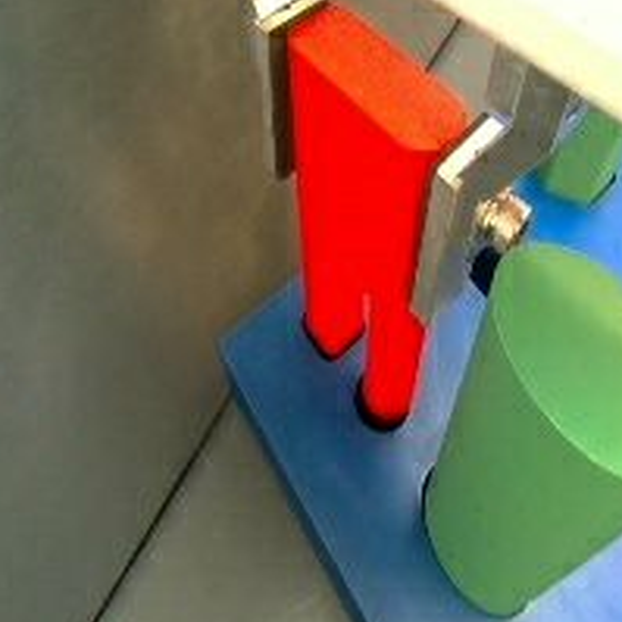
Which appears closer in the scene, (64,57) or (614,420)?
(614,420)

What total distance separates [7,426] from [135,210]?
0.277 ft

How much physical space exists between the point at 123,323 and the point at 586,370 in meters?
0.188

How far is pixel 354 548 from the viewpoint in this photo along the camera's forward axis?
172mm

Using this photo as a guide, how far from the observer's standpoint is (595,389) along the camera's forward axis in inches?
3.37

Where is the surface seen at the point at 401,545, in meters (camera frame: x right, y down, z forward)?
(0.032, 0.062, 0.172)

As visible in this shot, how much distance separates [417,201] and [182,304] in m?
0.147

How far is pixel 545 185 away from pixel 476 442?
0.152m

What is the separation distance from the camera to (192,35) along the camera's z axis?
24.4 centimetres

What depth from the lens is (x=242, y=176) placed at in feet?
0.846

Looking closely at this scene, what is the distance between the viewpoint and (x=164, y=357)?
230mm

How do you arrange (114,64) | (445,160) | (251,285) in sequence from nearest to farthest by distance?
(445,160)
(114,64)
(251,285)

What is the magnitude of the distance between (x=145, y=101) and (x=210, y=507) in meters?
0.146

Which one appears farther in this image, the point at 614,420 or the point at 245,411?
the point at 245,411

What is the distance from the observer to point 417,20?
13.49 inches

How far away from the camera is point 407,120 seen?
11.7 centimetres

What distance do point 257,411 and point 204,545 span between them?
64 millimetres

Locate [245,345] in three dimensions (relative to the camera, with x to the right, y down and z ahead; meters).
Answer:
(-0.028, 0.011, 0.210)

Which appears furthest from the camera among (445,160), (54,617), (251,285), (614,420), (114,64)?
(251,285)

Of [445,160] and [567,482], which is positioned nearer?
[567,482]

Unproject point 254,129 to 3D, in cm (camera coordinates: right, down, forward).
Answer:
(-3.0, -7.3, 26.4)

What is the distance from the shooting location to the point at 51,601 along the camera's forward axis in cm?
20.0

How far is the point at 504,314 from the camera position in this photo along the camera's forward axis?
0.099 m
